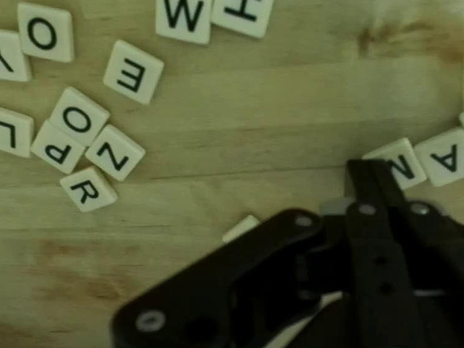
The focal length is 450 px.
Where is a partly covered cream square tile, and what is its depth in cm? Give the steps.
Location: (409, 164)
Endpoints: (384, 145), (404, 189)
Apparent span = sqrt((404 - 384)^2 + (189 - 145)^2) = 48 px
Actual span ≈ 1.9 cm
Depth = focal length * actual span / apparent span = 450 * 1.9 / 48 = 17.8 cm
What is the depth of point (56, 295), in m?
0.239
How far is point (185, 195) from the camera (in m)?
0.195
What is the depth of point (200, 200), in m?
0.195
